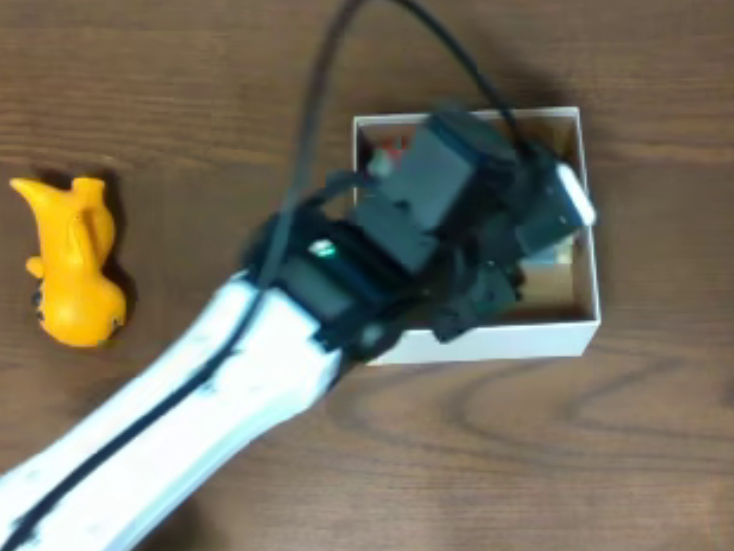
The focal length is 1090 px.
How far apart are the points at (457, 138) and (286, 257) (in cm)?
10.5
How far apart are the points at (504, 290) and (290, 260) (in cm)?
19.2
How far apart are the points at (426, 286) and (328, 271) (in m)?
0.09
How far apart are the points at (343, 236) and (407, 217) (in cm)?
3.8
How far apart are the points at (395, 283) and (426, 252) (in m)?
0.04
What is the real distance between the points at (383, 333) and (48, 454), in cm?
16.3
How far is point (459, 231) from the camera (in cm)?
58.2
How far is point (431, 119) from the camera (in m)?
0.55
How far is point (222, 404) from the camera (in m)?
0.47
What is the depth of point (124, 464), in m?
0.44
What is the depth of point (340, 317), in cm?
50.9
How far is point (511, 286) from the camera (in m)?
0.67
